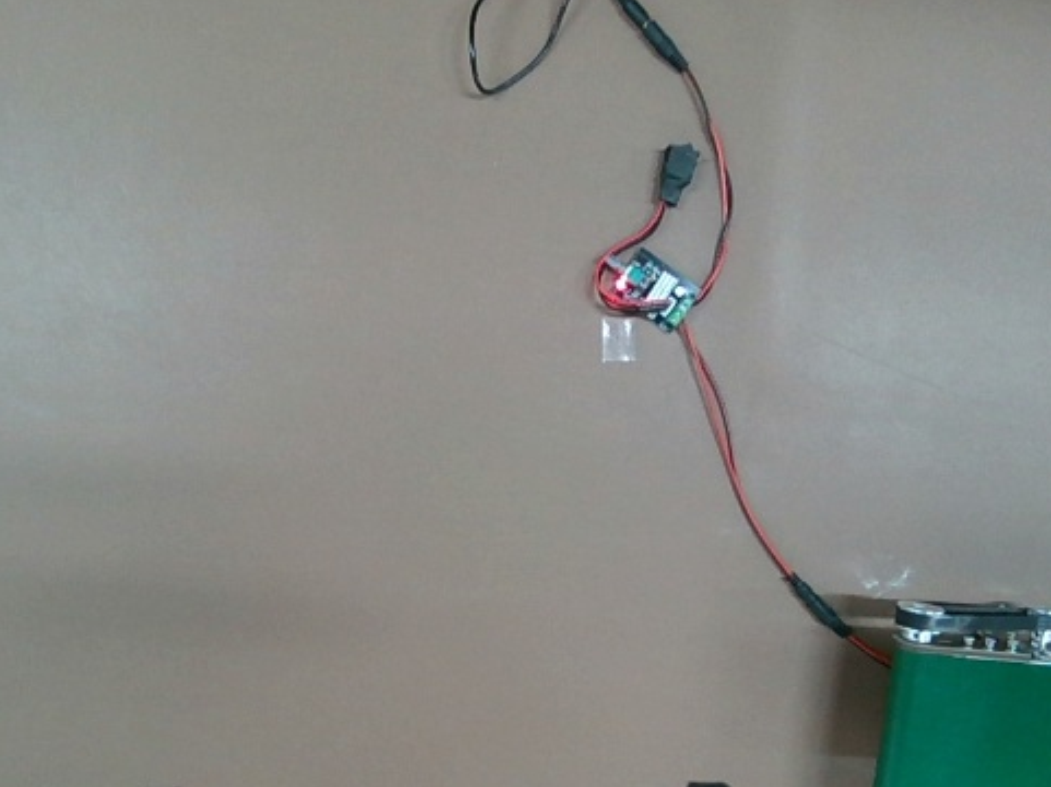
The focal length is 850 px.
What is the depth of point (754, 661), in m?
0.596
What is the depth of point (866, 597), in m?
0.592
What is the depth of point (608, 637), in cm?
59.2
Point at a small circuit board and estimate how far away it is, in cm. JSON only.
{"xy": [650, 280], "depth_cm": 55.7}
